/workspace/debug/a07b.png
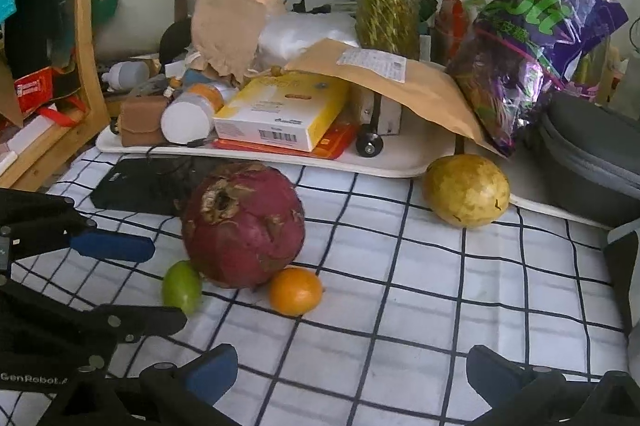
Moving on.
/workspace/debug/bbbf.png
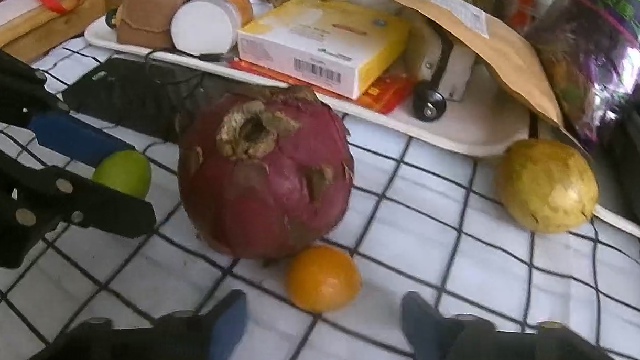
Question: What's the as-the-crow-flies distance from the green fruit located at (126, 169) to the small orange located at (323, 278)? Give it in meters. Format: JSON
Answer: {"estimate_m": 0.099}

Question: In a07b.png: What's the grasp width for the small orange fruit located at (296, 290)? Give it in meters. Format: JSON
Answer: {"estimate_m": 0.032}

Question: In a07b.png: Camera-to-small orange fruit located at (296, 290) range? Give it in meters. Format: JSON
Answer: {"estimate_m": 0.195}

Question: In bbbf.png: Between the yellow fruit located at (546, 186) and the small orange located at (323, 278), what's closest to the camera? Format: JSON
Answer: {"estimate": "small orange"}

